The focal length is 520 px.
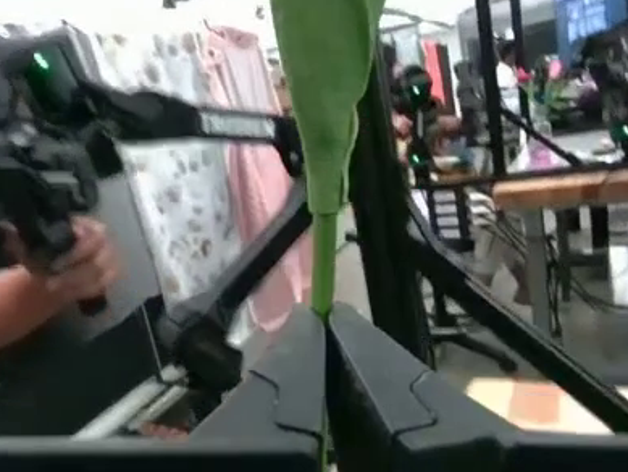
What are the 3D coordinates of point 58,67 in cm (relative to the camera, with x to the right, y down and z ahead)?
(-23.3, -15.4, 46.0)

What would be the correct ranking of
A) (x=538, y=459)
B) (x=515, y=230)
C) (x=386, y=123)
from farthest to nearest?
1. (x=515, y=230)
2. (x=386, y=123)
3. (x=538, y=459)

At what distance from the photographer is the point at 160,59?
2.656 meters

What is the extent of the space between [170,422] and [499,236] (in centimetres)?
155.8

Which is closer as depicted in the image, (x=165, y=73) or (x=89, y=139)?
(x=89, y=139)

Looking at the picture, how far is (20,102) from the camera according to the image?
0.440m

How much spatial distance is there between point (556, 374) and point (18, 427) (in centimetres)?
205.3

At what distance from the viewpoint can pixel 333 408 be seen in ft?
0.303

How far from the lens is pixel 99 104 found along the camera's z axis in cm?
49.7

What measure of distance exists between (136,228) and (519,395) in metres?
2.134

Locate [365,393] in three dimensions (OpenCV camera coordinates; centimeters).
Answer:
(0.7, 2.2, 7.4)

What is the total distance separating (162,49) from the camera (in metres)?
2.675

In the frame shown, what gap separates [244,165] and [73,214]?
251.6 cm

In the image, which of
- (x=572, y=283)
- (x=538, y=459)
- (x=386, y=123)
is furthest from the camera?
(x=572, y=283)

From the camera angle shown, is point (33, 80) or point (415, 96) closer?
point (33, 80)

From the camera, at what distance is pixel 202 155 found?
2.804 meters

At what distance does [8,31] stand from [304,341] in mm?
2367

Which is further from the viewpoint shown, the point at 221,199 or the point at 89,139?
the point at 221,199

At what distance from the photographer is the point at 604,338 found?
2019 millimetres

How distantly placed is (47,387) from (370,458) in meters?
2.283

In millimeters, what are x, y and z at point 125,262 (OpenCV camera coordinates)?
(-873, 123, 2353)

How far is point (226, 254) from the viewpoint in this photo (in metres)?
2.909

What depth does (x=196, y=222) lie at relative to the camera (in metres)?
2.729
